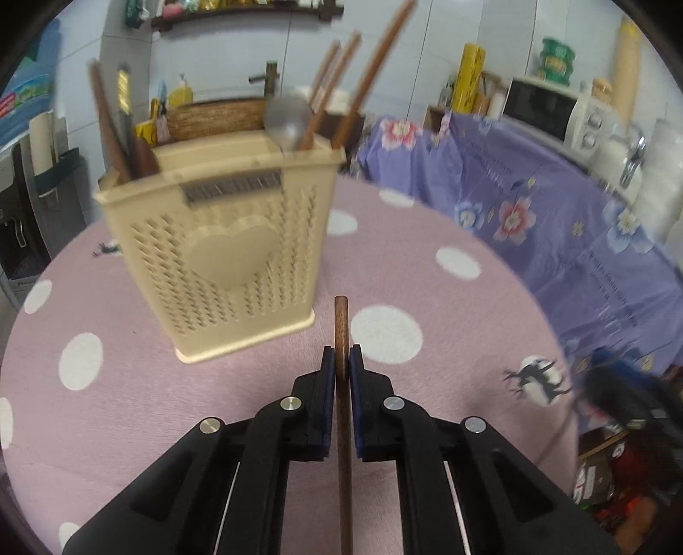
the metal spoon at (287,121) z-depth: 15.3 cm.
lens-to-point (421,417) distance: 7.0 cm.
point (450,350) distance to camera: 24.0 cm.
